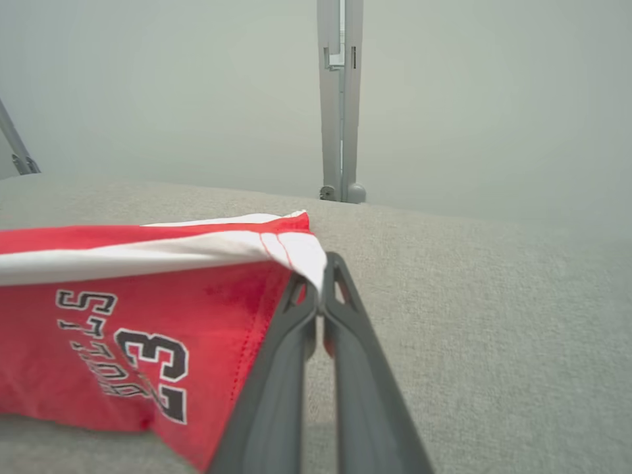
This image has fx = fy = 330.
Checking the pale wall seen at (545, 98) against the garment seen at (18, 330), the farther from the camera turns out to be the pale wall.
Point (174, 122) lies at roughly 752 mm from the camera.
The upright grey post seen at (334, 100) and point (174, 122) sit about 393 mm from each other.
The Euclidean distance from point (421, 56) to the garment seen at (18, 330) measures 603 mm.
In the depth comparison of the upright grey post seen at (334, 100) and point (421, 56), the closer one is point (421, 56).
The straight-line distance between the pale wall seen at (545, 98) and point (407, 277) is 442 mm.
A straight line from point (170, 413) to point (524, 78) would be 622 mm long.
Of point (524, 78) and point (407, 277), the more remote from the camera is point (524, 78).
